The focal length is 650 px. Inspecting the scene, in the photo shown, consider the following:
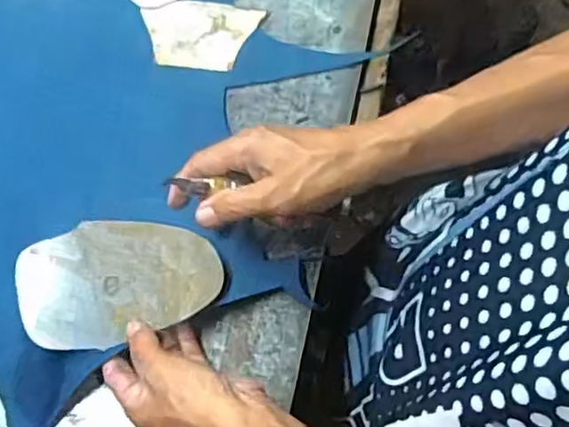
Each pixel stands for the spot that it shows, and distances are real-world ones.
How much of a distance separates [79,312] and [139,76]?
22.6 cm

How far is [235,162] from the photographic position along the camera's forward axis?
46.3cm

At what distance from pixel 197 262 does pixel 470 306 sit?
21.2 cm

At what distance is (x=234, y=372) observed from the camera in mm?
499

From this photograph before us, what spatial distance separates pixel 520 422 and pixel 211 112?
0.378 metres

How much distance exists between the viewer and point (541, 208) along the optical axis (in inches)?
13.37

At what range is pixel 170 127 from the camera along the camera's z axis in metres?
0.572

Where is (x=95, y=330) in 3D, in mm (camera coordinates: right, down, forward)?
(-142, 88, 470)

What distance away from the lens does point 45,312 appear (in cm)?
46.7

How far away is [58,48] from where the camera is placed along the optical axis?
0.582 metres

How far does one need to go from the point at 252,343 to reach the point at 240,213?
11.8cm

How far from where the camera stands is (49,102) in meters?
0.574

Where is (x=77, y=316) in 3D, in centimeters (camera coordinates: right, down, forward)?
(-15.5, 7.8, 47.1)

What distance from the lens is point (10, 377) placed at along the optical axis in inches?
19.26

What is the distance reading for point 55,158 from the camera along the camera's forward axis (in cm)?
55.9

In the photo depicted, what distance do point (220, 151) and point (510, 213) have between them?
0.201 m

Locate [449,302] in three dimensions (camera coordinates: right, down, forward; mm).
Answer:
(97, 55, 389)
